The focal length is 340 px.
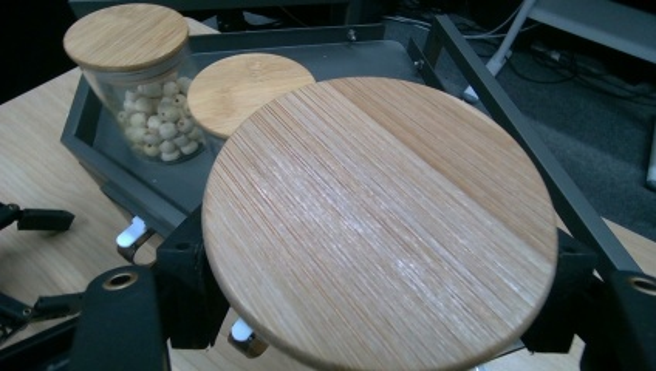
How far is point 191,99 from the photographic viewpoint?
16.3 cm

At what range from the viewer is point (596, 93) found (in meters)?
1.56

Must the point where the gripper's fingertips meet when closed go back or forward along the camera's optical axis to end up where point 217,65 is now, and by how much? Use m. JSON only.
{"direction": "forward", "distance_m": 0.069}

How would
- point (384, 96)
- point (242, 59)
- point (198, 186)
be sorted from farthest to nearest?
point (198, 186), point (242, 59), point (384, 96)

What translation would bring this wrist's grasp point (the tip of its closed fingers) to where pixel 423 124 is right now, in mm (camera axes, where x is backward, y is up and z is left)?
(29, 22, -15)

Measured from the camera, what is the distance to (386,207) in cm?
7.0

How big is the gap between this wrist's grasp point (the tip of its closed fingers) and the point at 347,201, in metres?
0.04

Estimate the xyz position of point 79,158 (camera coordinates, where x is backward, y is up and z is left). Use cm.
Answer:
(-22.6, 1.9, 16.8)

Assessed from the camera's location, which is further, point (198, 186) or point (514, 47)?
point (514, 47)

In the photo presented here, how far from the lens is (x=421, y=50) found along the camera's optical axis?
31.6cm

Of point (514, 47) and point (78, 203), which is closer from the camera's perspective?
point (78, 203)

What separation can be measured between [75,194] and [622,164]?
67.04 inches

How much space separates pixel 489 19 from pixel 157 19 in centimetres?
189.7

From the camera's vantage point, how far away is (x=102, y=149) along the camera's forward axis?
25.0 centimetres

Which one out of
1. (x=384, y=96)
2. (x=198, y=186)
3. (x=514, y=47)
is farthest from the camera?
(x=514, y=47)

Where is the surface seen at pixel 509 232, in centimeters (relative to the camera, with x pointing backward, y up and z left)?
(-6.7, -0.9, -3.7)

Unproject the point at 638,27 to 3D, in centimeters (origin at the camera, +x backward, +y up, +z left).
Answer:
(-136.9, 64.9, -126.5)

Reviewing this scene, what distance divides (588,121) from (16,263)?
6.046 feet

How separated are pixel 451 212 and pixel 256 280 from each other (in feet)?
0.14

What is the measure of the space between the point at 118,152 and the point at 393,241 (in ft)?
0.82

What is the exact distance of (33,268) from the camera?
0.31 metres

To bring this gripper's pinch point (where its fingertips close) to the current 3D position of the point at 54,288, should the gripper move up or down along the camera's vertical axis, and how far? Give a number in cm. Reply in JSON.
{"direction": "down", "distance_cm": 8.6}

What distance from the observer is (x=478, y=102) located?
1443mm

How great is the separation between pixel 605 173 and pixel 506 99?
4.574ft

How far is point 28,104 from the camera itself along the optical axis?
1.431 ft

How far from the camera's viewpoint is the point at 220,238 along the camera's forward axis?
6.7 cm

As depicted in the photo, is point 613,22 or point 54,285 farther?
point 613,22
